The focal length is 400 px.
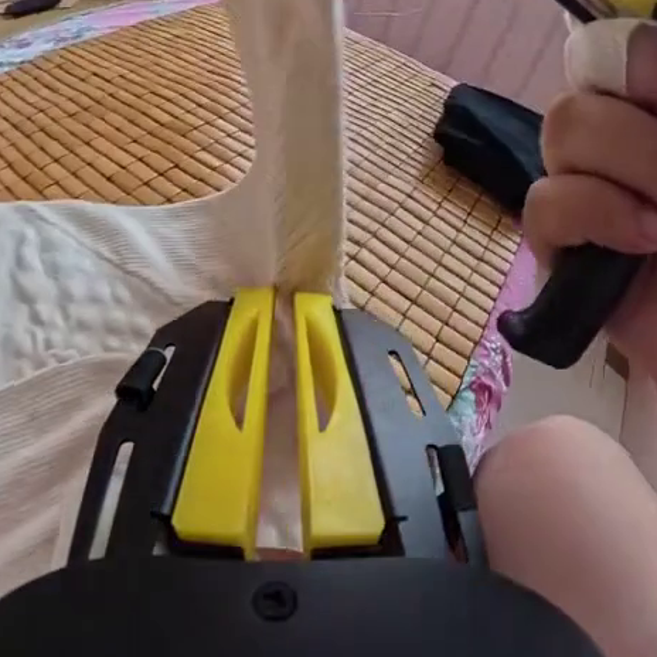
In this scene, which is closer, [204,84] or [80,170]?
[80,170]

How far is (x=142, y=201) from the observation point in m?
0.451

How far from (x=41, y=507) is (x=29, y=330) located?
0.568 ft

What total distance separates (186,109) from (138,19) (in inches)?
18.68

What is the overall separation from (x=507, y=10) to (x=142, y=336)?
1547 mm

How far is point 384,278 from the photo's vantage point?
487 millimetres

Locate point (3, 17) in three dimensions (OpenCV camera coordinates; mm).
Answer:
(-854, -812, 617)

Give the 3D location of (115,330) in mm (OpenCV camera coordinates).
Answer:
(-204, 5, 351)

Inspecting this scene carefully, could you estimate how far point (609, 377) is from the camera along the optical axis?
4.880 ft

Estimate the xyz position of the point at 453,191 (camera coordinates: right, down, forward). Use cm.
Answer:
(21.1, -22.1, 62.2)

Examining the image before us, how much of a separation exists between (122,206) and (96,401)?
0.832ft

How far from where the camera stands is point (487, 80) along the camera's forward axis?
1.244 meters

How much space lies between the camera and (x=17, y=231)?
1.205 feet

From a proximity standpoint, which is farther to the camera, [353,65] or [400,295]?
[353,65]

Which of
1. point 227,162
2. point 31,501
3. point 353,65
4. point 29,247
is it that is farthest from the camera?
point 353,65

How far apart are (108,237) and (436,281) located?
0.403 m

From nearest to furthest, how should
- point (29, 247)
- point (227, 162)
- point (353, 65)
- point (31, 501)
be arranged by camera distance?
point (31, 501) < point (29, 247) < point (227, 162) < point (353, 65)

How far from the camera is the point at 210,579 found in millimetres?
50

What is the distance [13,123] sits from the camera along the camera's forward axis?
1.498ft

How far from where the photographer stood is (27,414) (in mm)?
291

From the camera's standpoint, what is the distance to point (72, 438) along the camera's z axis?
0.293m

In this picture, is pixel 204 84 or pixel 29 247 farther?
pixel 204 84

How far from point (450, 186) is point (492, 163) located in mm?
81
